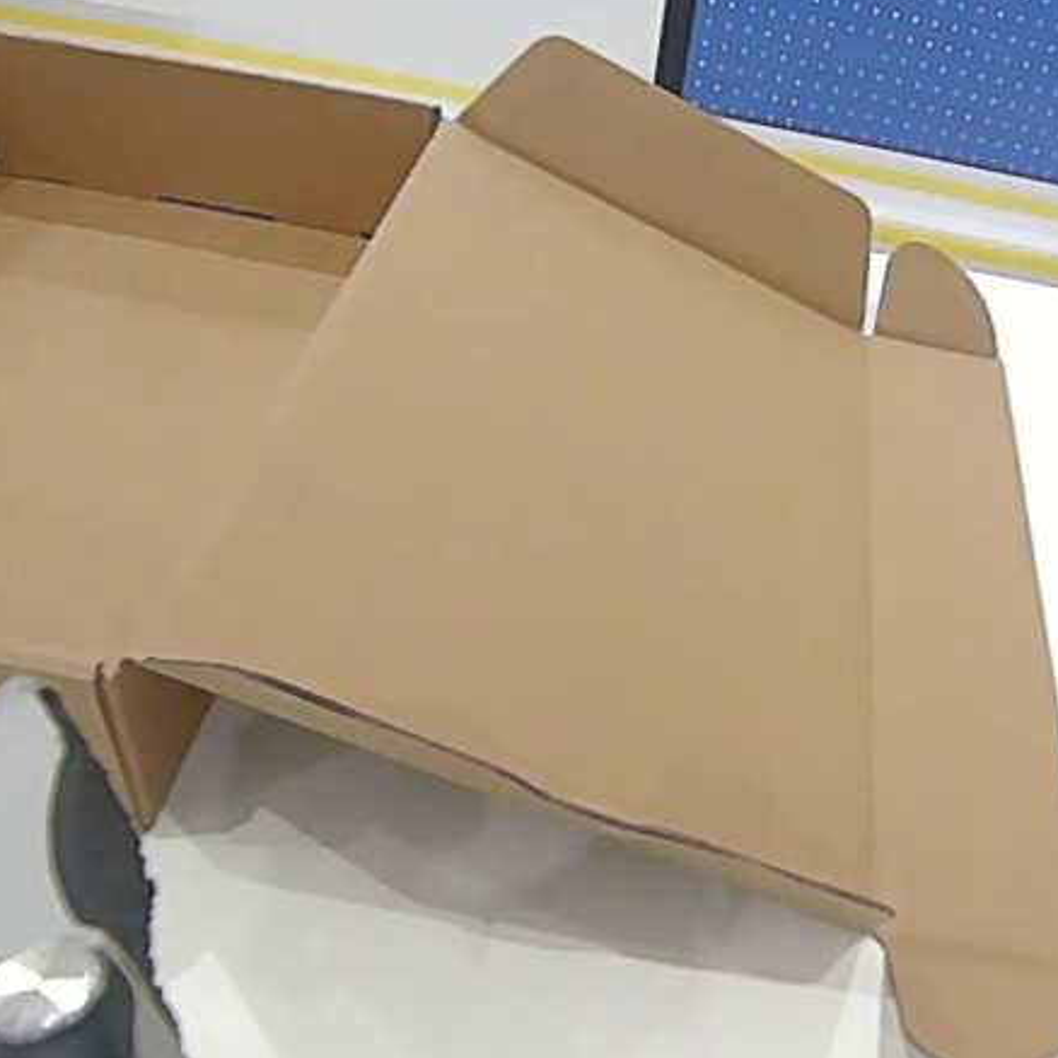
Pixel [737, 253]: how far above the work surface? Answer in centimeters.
about 3.0 cm
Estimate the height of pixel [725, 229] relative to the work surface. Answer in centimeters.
about 3.8 cm
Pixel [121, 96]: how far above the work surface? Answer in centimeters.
about 4.9 cm
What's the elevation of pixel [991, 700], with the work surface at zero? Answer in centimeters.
about 0.0 cm
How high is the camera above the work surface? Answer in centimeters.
about 28.3 cm
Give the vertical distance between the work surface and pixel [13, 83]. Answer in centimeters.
about 4.6 cm
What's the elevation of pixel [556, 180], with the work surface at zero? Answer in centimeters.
about 5.1 cm
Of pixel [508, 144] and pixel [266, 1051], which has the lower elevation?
pixel [266, 1051]
